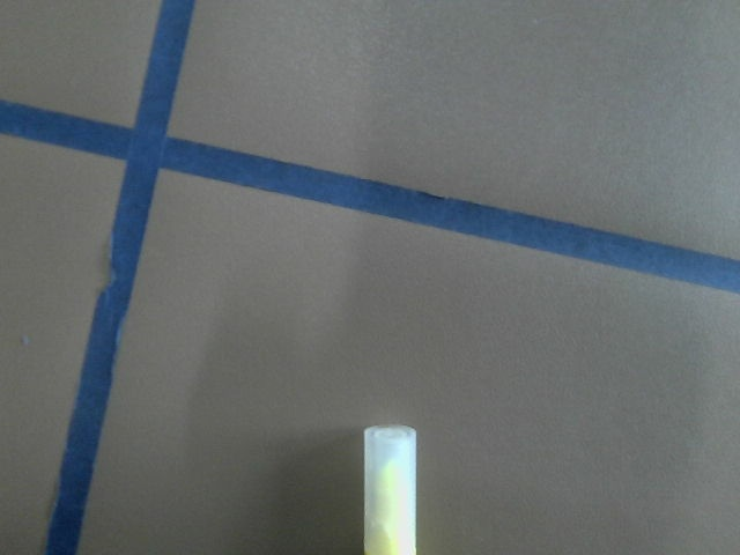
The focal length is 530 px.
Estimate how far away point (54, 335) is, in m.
0.167
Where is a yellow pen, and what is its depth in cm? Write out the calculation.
Location: (391, 486)
Opposite edges: (364, 490), (415, 490)
Apparent size = 415 - 364 = 51 px
Real size: about 1.6 cm
Distance from the camera = focal length * real size / apparent size = 530 * 1.6 / 51 = 16.6 cm
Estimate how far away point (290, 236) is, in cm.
16.8
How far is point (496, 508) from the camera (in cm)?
17.1
